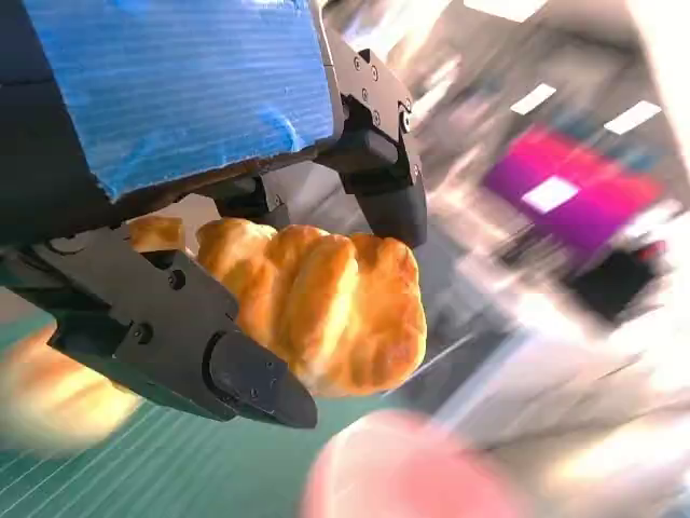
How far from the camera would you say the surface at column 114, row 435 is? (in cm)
28.1 centimeters

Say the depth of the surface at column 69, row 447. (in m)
0.247 meters

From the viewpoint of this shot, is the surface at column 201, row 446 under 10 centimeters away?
no

